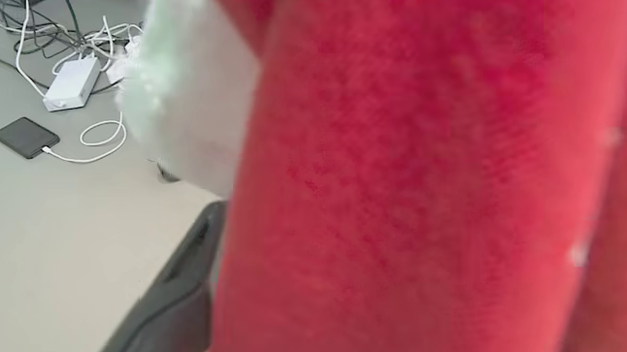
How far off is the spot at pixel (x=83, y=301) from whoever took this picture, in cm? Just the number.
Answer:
72
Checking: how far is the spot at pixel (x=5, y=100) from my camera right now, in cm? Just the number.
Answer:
120
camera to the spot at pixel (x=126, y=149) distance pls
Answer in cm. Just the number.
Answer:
101
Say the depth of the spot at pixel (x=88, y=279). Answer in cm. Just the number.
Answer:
75
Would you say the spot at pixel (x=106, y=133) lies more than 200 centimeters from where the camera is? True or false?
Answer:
false
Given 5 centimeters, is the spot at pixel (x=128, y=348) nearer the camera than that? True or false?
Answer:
false
